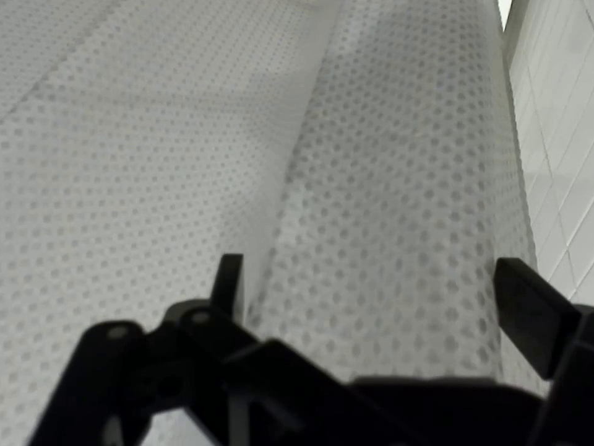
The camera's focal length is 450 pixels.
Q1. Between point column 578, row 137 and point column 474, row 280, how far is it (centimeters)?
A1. ~66.0 centimeters

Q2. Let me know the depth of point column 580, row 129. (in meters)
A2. ~0.685 meters

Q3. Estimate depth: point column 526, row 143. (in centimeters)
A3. ~98.0 centimeters

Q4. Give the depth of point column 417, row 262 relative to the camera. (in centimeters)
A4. ~17.4 centimeters

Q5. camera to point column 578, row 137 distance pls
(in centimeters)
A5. ~69.3 centimeters

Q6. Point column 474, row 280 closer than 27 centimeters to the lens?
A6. Yes

